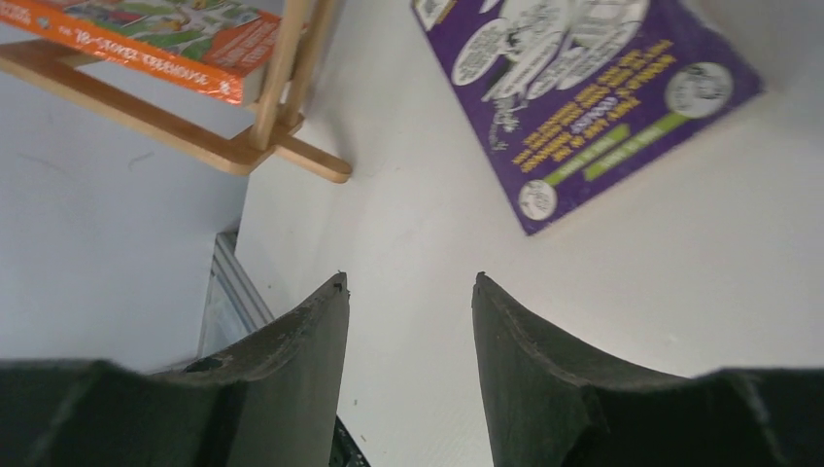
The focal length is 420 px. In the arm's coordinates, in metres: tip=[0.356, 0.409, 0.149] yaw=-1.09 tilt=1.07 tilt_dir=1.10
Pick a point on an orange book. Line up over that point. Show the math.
Orange book: pixel (198, 43)
Spot straight below the gripper: (582, 247)
Offset right in the picture ≈ -0.237 m
Offset up in the picture ≈ 0.143 m
Picture right, in the arm's axes = (cos(yaw), sin(yaw)) = (cos(-1.09), sin(-1.09)) = (0.462, -0.887)
Picture up, in the arm's axes = (-sin(yaw), cos(yaw)) = (0.887, 0.462)
Move = offset right * picture right + offset up * picture up = -0.237 * (0.462, -0.887) + 0.143 * (0.887, 0.462) = (0.017, 0.276) m
New position = tip + move = (0.356, 0.409) + (0.017, 0.276) = (0.373, 0.685) m
Length of the move = sqrt(0.017^2 + 0.276^2) = 0.277 m
Lined up before the move (within 0.02 m)? 0.277 >= 0.02, so no
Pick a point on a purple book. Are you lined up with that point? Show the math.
Purple book: pixel (591, 80)
Spot straight below the gripper: (582, 247)
Offset right in the picture ≈ 0.012 m
Offset up in the picture ≈ 0.090 m
Picture right, in the arm's axes = (cos(yaw), sin(yaw)) = (cos(-1.09), sin(-1.09)) = (0.462, -0.887)
Picture up, in the arm's axes = (-sin(yaw), cos(yaw)) = (0.887, 0.462)
Move = offset right * picture right + offset up * picture up = 0.012 * (0.462, -0.887) + 0.090 * (0.887, 0.462) = (0.085, 0.031) m
New position = tip + move = (0.356, 0.409) + (0.085, 0.031) = (0.441, 0.440) m
Length of the move = sqrt(0.085^2 + 0.031^2) = 0.090 m
Lined up (within 0.02 m)? 0.090 >= 0.02, so no
